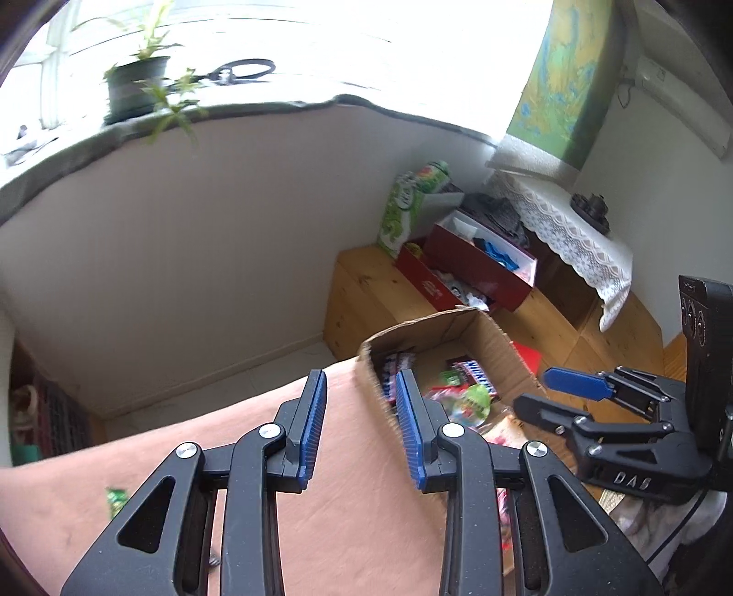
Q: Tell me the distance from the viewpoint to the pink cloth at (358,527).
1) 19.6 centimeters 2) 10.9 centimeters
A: 1) 19.6 centimeters
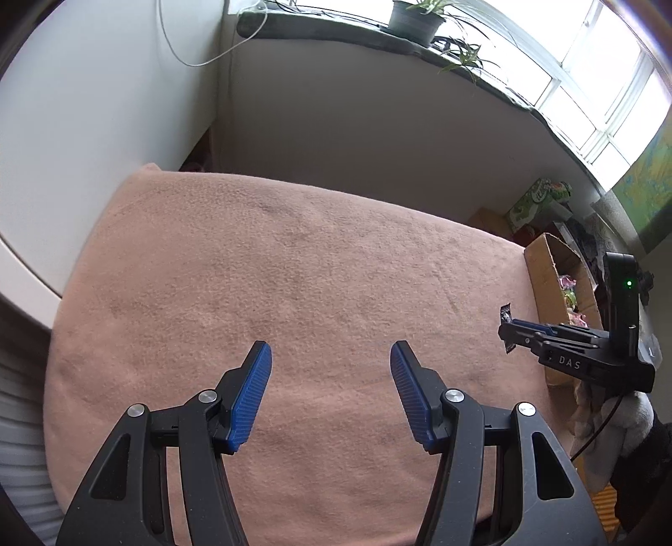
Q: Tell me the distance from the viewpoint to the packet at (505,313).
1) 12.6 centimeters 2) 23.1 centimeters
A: 2) 23.1 centimeters
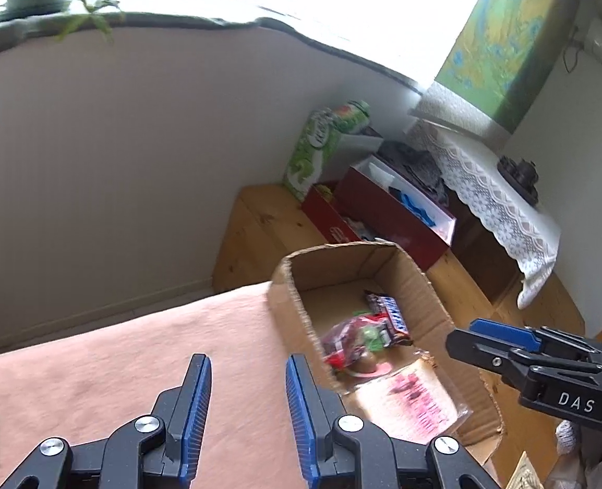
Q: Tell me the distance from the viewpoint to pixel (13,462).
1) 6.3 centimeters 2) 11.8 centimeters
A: 2) 11.8 centimeters
